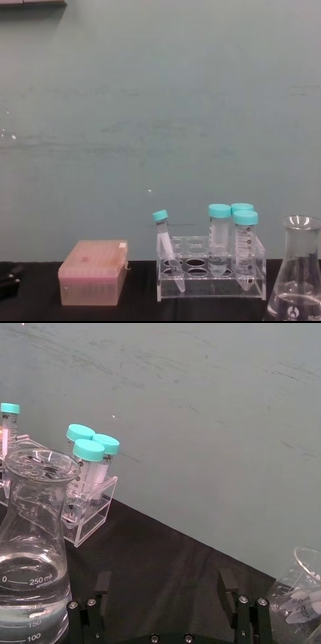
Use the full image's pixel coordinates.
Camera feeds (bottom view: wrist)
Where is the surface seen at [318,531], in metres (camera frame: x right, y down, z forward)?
(0.382, 0.116, 0.657)

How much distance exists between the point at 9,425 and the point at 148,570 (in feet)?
0.847

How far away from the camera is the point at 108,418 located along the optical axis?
0.715 meters

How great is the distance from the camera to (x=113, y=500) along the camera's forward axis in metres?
0.432

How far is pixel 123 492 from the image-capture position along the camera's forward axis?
778mm

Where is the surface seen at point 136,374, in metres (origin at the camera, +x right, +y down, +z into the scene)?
(-0.060, -0.272, 0.655)

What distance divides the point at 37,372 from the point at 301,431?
0.702m

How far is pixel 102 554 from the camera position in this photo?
33.8cm

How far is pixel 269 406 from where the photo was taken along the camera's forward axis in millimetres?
598

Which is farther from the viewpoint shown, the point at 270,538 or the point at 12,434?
the point at 270,538

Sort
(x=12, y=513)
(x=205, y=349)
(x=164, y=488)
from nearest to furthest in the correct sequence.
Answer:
(x=12, y=513)
(x=205, y=349)
(x=164, y=488)

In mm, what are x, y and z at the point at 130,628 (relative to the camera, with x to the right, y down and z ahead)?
(-32, 154, 276)

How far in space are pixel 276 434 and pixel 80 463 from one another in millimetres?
487

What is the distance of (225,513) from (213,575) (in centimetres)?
34.8

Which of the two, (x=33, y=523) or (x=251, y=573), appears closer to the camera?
(x=33, y=523)

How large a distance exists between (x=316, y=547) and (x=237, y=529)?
0.189 metres

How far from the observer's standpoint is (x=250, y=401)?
1.985 ft

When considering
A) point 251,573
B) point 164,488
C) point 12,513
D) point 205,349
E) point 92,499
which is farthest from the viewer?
point 164,488

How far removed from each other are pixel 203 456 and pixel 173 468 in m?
0.086

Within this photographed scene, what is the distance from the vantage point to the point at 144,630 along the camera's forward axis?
280mm

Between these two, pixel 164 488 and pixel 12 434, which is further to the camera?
pixel 164 488

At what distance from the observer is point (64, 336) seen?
67.3cm

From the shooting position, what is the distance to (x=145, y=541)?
384 mm
